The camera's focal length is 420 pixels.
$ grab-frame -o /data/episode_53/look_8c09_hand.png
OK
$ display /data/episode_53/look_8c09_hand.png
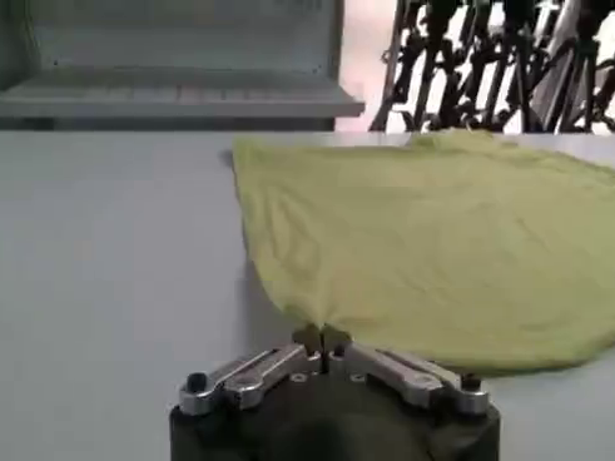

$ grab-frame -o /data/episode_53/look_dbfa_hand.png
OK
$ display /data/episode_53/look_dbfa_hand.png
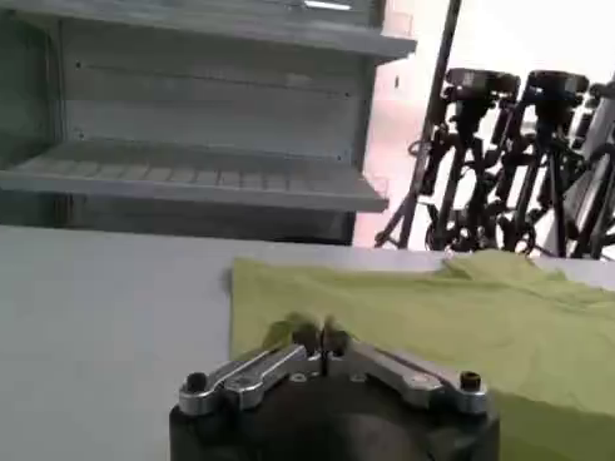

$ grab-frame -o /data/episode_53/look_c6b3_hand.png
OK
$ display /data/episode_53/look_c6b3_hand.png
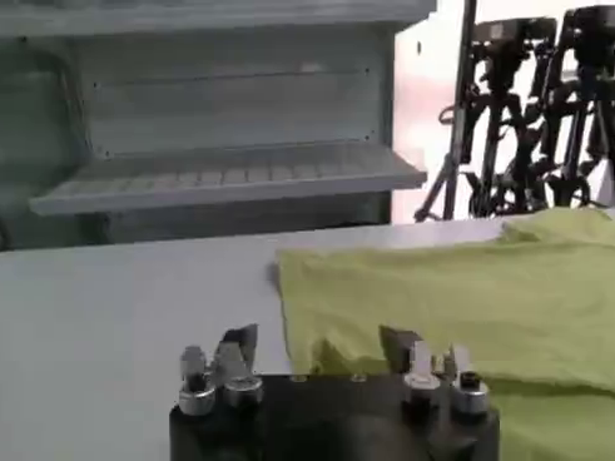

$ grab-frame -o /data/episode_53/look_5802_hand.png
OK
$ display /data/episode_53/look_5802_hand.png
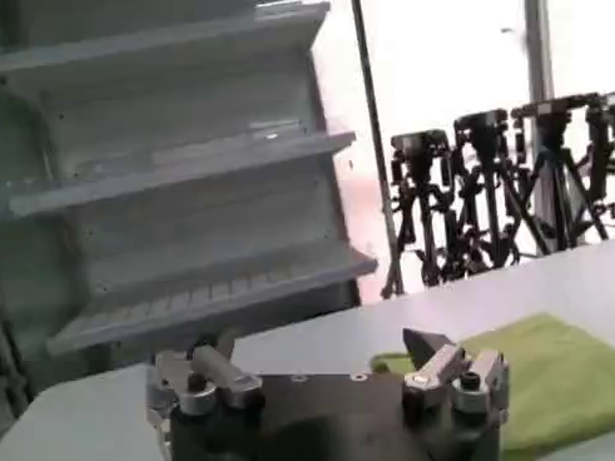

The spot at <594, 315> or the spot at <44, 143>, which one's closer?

Closer: the spot at <594, 315>

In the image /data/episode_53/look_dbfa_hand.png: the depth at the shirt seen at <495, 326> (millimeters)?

Close to 433 millimetres.

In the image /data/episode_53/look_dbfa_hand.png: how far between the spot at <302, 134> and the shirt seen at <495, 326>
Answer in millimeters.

Around 969 millimetres.

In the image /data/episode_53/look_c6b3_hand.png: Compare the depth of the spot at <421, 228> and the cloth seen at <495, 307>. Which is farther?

The spot at <421, 228> is further away.

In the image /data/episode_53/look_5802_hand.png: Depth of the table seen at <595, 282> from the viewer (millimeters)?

The depth is 640 millimetres.

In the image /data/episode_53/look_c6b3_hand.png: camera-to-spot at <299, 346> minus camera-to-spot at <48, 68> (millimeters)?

Something like -720 millimetres.

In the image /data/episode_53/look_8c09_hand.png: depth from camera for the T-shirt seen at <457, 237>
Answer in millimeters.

Around 390 millimetres.

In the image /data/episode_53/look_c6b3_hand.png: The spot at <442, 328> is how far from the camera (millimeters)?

I'd estimate 334 millimetres.

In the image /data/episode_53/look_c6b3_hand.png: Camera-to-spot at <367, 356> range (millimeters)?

300 millimetres.

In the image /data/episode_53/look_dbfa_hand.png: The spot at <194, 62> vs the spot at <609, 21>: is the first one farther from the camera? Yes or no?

no

